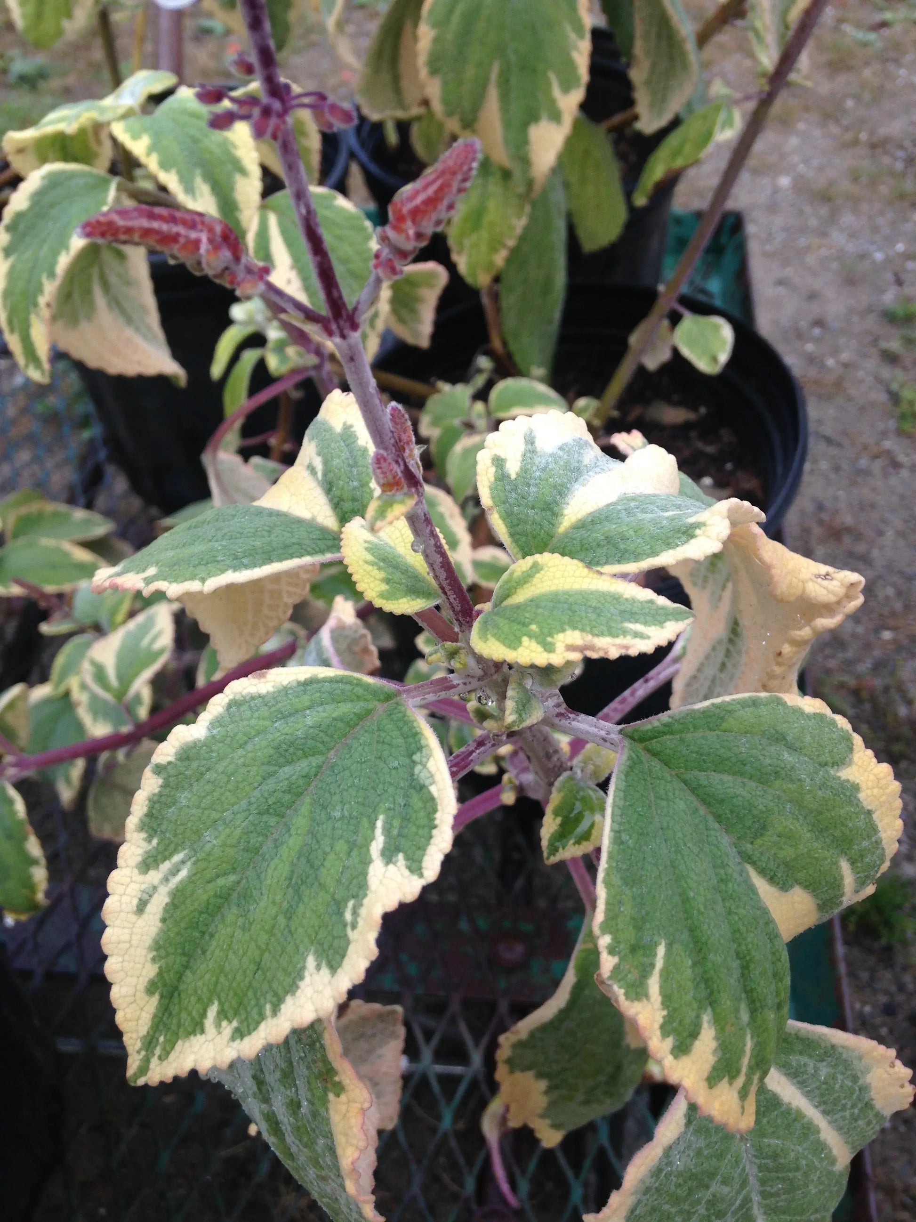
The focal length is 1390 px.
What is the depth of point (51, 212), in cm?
44.9
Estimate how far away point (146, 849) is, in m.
0.295
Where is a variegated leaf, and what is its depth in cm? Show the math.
Pixel: (730, 879)
Opposite edges: (672, 1080), (782, 699)
Span in pixels = sqrt((782 - 672)^2 + (1080 - 699)^2) = 397 px
Physical span ≈ 8.7 cm
Depth = focal length * physical span / span in pixels = 1390 * 8.7 / 397 = 30.5 cm
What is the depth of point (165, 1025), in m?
0.287
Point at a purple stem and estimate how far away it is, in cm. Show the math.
Pixel: (634, 695)
Opposite edges: (569, 753), (678, 656)
Span in pixels = sqrt((678 - 569)^2 + (753 - 656)^2) = 146 px
Physical span ≈ 4.1 cm
Depth = focal length * physical span / span in pixels = 1390 * 4.1 / 146 = 39.0 cm
